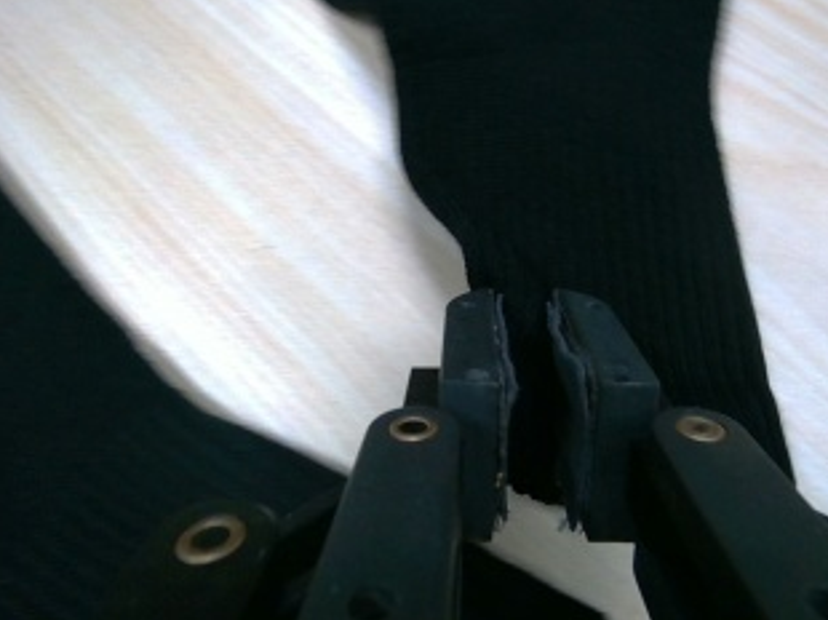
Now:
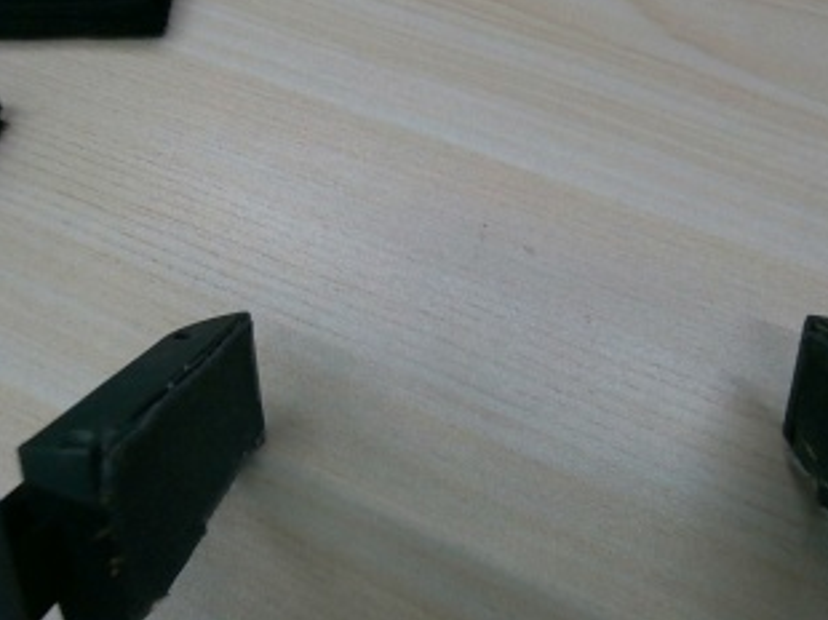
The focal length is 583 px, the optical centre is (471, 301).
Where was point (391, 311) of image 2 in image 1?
out of view
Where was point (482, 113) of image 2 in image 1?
out of view
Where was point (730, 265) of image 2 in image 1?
out of view
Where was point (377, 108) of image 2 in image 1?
out of view
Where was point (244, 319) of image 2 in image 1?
on the gripper
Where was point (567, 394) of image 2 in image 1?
out of view
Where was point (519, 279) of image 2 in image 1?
out of view
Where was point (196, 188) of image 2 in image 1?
out of view
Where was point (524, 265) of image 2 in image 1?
out of view
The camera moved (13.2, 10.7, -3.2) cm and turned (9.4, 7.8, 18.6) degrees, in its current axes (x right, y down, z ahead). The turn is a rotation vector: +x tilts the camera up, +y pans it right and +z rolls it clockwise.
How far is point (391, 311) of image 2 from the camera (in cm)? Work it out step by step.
Match in image 1: out of view, so can't triangulate
Estimated depth ≈ 11.1 cm
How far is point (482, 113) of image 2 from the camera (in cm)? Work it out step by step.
Match in image 1: out of view, so can't triangulate
Estimated depth ≈ 13.3 cm
